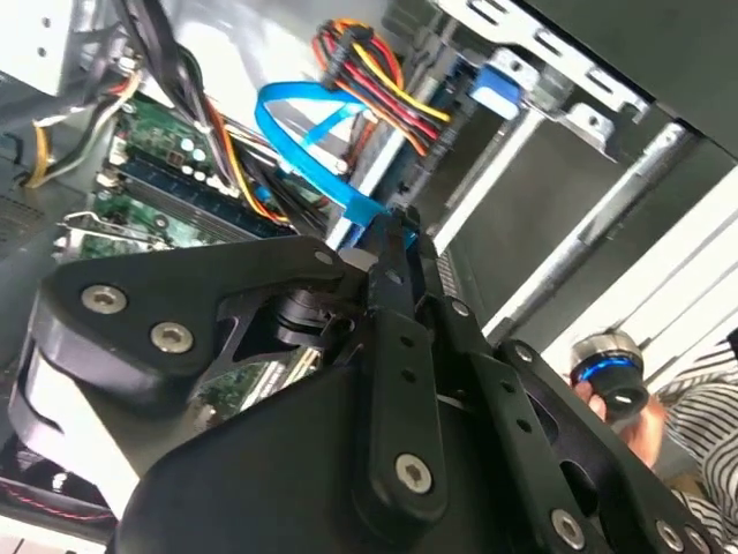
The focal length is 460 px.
Q1. camera to the spot at (695, 242) distance pls
Roughly is fine. Tell me briefly.
A1. The camera is 369 mm from the spot at (695, 242).

Q2. Given the spot at (268, 58) and the spot at (549, 435), return the one closer to the camera. Tell me briefly.
A2. Closer: the spot at (549, 435)

Q3. Which of the spot at (249, 270) or the spot at (587, 165) is the shorter distance from the camera? Tell me briefly.
A3. The nearer one is the spot at (249, 270).

Q4. Determine whether the spot at (465, 89) or the spot at (74, 409) is closer to the camera. Tell me briefly.
A4. The spot at (74, 409), I think.

Q5. Distance between the spot at (249, 270) and the spot at (587, 165) please
Roughly is fine. Tell me briefly.
A5. Somewhere around 171 mm.

